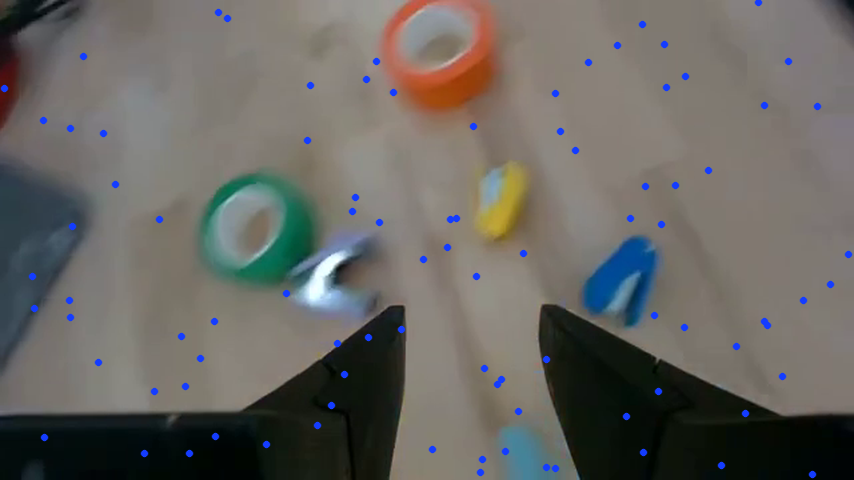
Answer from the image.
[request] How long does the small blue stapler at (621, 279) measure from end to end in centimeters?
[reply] 3.6 centimeters
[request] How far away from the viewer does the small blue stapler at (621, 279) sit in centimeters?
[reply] 18.6 centimeters
